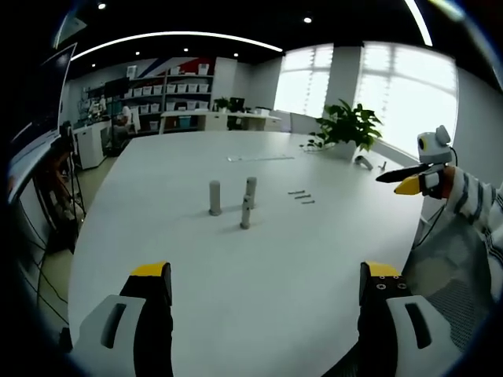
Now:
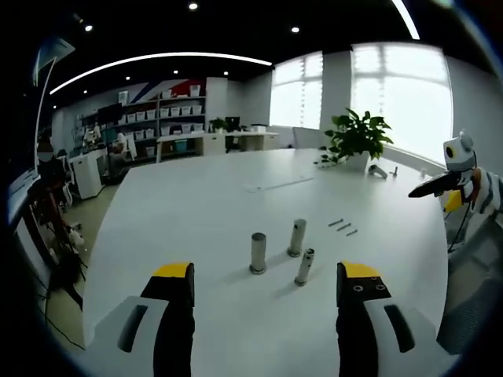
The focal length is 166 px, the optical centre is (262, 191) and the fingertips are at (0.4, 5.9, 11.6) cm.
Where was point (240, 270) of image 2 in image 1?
[201, 212]
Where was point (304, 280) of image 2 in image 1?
[246, 225]
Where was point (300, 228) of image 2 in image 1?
[252, 183]
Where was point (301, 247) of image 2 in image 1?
[254, 201]
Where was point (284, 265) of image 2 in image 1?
[235, 212]
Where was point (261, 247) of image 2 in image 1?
[217, 195]
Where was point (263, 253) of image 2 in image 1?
[219, 200]
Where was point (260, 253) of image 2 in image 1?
[217, 200]
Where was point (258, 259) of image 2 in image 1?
[215, 205]
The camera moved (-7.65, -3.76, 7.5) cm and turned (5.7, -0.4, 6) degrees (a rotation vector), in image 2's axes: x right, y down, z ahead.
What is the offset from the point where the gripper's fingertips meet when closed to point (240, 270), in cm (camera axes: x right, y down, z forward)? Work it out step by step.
In image 1: (201, 212)
Lens distortion: too large to triangulate
Estimated depth ≈ 23.1 cm
Right of the camera ≈ -3.4 cm
Down from the camera ≈ 12.0 cm
Offset = (right, down, depth) − fingertips = (-3.4, 12.0, 23.1) − (0.4, 5.9, 11.6) = (-3.8, 6.1, 11.5) cm
Would closing now pinch that exact spot? no
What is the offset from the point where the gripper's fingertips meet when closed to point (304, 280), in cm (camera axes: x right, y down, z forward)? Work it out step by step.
In image 1: (246, 225)
Lens distortion: too large to triangulate
Estimated depth ≈ 20.5 cm
Right of the camera ≈ 5.9 cm
Down from the camera ≈ 12.6 cm
Offset = (right, down, depth) − fingertips = (5.9, 12.6, 20.5) − (0.4, 5.9, 11.6) = (5.5, 6.7, 8.9) cm
Would closing now pinch that exact spot? no
